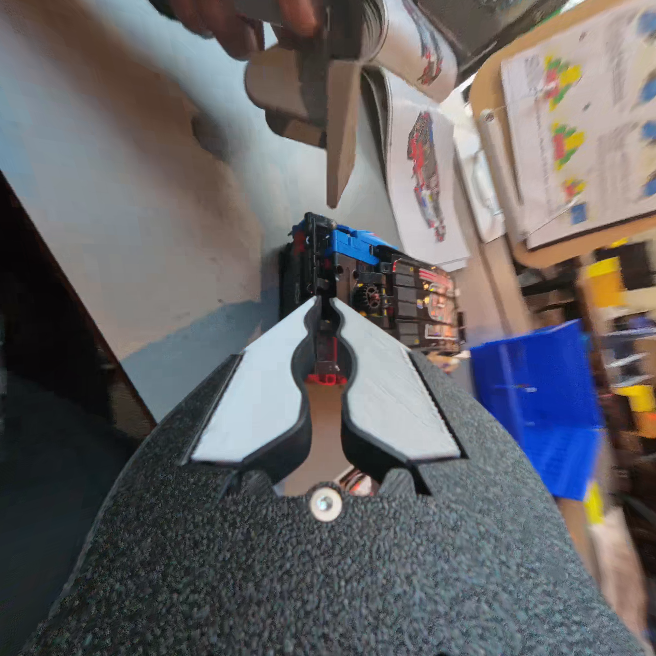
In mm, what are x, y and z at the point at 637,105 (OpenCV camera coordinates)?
(444, -320, 396)

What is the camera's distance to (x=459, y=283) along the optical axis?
0.440 metres

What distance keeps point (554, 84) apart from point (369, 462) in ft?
1.992

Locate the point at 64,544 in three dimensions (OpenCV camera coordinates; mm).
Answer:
(-140, 115, 146)

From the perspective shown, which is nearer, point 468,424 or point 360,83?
point 468,424

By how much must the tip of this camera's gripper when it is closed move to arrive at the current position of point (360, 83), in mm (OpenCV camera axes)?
(40, -279, 177)

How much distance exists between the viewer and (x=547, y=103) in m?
0.413

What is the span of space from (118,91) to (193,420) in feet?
0.655

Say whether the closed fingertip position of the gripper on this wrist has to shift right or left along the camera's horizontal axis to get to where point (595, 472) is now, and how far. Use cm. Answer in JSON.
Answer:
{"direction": "right", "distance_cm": 50.5}

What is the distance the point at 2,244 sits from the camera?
134mm

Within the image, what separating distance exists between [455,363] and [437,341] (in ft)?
0.267

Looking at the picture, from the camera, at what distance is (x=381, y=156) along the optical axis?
338 mm

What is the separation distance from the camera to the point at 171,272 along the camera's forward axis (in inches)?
6.41

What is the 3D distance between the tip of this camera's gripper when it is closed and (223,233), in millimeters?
94

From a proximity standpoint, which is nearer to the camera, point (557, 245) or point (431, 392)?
point (431, 392)

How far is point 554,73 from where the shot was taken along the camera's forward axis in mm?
400

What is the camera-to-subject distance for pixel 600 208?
44.6 cm

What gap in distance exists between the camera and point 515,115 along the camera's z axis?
42.2 cm

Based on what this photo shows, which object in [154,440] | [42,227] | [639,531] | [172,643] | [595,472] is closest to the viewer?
[172,643]

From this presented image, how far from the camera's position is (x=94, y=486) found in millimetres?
161

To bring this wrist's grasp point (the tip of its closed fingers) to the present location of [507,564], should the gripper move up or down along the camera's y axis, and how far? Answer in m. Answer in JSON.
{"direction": "down", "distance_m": 0.052}

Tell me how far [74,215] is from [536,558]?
0.209m

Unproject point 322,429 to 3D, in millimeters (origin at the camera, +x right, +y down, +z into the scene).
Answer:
(-5, 81, 219)

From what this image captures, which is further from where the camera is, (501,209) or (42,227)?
(501,209)

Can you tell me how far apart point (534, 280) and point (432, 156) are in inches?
142.78

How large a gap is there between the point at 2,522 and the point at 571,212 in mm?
705

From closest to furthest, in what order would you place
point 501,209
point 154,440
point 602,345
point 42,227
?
point 154,440, point 42,227, point 501,209, point 602,345
